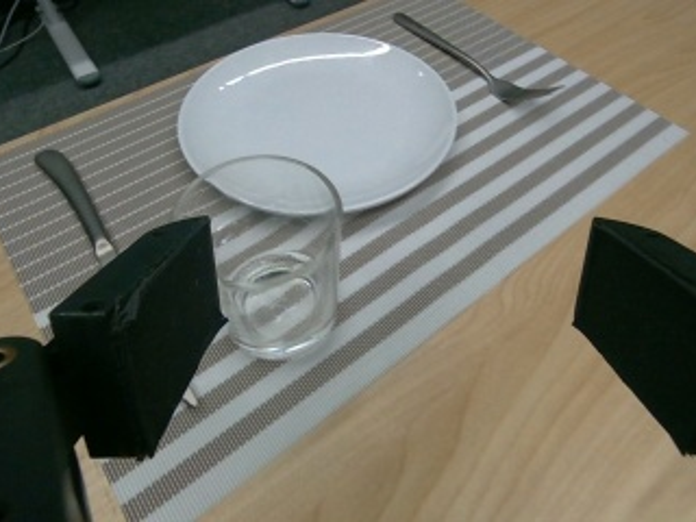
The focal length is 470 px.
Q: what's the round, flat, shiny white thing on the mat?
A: a plate
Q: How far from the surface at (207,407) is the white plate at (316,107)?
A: I get 23.8 centimetres.
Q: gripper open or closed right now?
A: open
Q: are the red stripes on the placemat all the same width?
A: The placemat's stripes aren't red, they're grey-brown and white.
